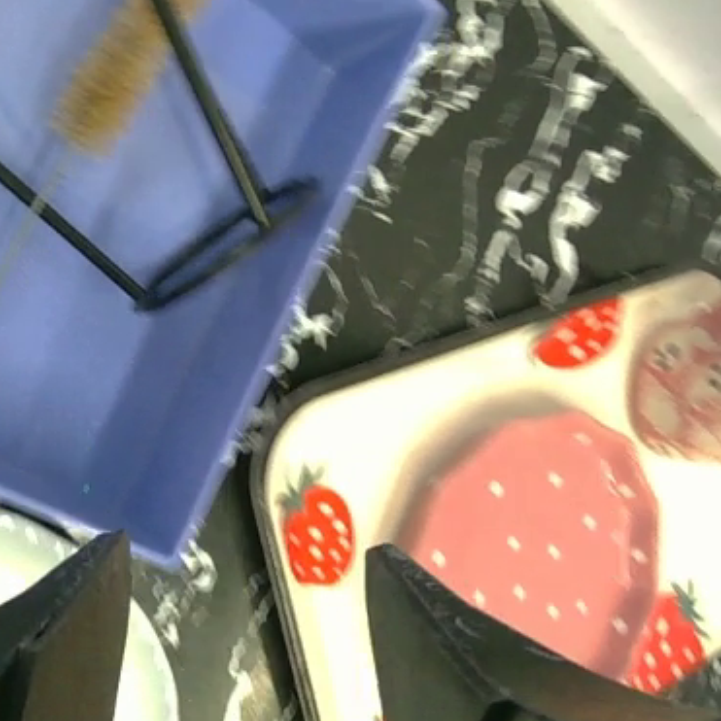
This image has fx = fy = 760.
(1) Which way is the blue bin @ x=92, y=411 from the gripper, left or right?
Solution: left
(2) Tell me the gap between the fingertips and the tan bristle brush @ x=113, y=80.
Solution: 209 mm
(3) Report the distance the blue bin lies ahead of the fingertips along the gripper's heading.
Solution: 131 mm
